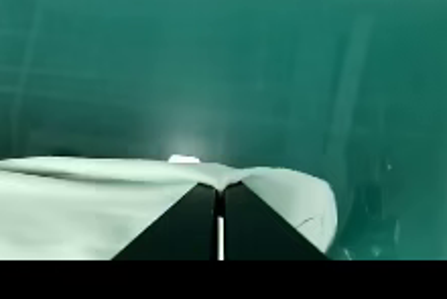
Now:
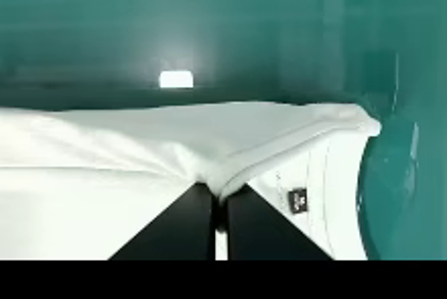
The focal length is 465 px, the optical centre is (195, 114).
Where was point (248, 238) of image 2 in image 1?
on the gripper
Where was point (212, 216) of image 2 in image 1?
on the gripper
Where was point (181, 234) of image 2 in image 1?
on the gripper
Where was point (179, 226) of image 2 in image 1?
on the gripper
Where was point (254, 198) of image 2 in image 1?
on the gripper
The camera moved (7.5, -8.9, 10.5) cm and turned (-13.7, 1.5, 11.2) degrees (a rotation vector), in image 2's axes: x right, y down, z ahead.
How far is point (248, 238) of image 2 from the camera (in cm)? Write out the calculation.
Match in image 1: it moves with the camera, so can't triangulate
Depth ~ 11.7 cm
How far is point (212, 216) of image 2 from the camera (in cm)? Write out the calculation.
Match in image 1: it moves with the camera, so can't triangulate
Depth ~ 12.9 cm
